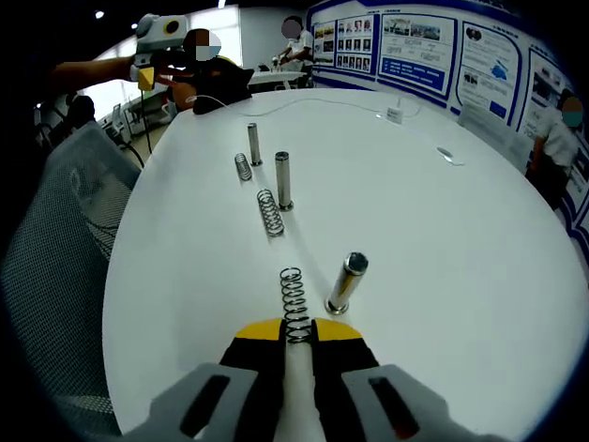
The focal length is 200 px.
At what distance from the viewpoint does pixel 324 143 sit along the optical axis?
0.993ft

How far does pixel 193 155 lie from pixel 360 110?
456 millimetres

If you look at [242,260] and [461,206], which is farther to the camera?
[461,206]

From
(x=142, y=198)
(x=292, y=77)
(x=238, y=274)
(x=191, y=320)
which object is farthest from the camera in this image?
(x=292, y=77)

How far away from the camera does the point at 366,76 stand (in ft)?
7.483

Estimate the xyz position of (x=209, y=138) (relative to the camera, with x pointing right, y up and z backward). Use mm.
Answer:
(-169, 165, -345)

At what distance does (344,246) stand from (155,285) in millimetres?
167

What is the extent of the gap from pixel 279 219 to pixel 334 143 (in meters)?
0.196

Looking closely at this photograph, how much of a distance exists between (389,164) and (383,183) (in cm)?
5.8

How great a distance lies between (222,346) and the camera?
10.5cm

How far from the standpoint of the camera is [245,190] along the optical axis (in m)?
0.217

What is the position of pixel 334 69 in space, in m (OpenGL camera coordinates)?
(0.718, 2.833, -2.863)

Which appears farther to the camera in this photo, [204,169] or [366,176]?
[204,169]

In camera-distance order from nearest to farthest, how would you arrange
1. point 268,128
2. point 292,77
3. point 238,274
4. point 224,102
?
point 238,274 < point 268,128 < point 224,102 < point 292,77

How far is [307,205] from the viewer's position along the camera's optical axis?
0.645ft

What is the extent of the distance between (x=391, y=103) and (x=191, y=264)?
850 millimetres

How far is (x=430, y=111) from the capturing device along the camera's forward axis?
0.682 metres

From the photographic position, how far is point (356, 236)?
0.551 feet

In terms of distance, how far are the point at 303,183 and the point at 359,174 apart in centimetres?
7.6

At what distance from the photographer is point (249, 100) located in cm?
58.7

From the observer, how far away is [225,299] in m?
0.129

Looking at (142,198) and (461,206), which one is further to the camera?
(142,198)

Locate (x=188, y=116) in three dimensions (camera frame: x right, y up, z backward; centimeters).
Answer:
(-35.9, 35.2, -53.1)
